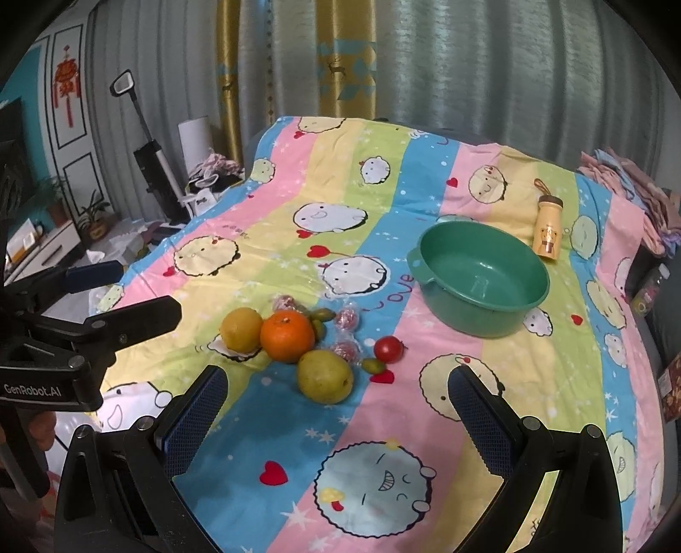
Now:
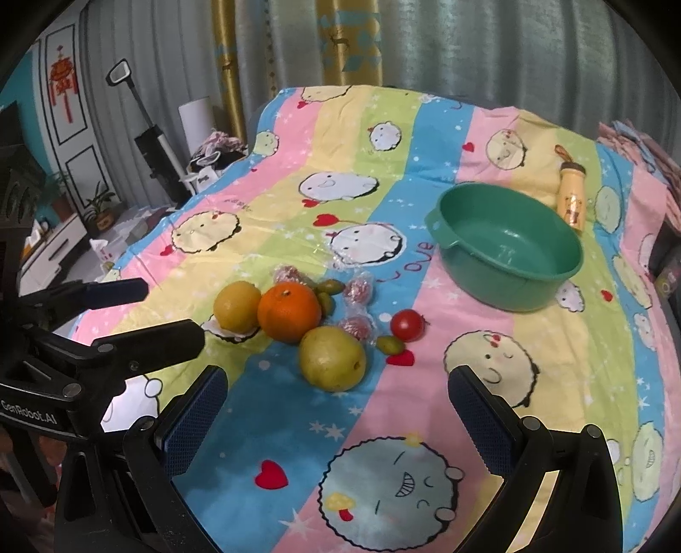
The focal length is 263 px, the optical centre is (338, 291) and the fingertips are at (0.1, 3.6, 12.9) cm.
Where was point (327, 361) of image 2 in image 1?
[321, 378]
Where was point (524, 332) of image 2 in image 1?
[491, 355]
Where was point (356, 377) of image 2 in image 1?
[344, 392]
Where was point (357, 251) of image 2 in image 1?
[346, 282]
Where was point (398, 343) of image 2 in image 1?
[380, 364]
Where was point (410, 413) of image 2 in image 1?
[390, 422]
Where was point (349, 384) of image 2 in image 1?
[339, 398]
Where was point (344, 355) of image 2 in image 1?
[335, 373]
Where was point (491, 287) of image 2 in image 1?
[462, 317]
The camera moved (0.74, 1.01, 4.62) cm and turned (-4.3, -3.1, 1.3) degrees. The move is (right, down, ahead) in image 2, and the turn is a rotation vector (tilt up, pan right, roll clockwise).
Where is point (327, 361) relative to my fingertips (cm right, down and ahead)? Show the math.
Match in image 1: (321, 378)
Lens distortion: small
Without the rotation = (321, 378) rotated by (4.3, 3.1, -1.3) degrees = (337, 357)
Shift in x = 337 - 327 = 10 px
Pixels from centre = 337 - 338 = -1 px
Depth = (focal length * move right - pixels from centre * move ahead) / shift = (263 * 0.74 - (-1) * 4.62) / 10 = (194.62 - (-4.62)) / 10 = 199.24 / 10 = 19.9 cm
Right of the camera ≈ -0.8 cm
Down from the camera ≈ 5.5 cm
Offset = (right, down, depth) - fingertips = (-0.8, 5.5, 19.9) - (0.1, 3.6, 12.9) = (-0.9, 1.9, 7.0) cm
Would the fingertips close on that exact spot? no
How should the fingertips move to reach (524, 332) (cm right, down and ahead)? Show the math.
Match in image 1: (491, 355)
Lens distortion: too large to triangulate
Estimated depth ≈ 24.0 cm
Right of the camera ≈ 21.0 cm
Down from the camera ≈ 4.7 cm
Offset = (right, down, depth) - fingertips = (21.0, 4.7, 24.0) - (0.1, 3.6, 12.9) = (20.9, 1.1, 11.1) cm
Would the fingertips close on that exact spot? no
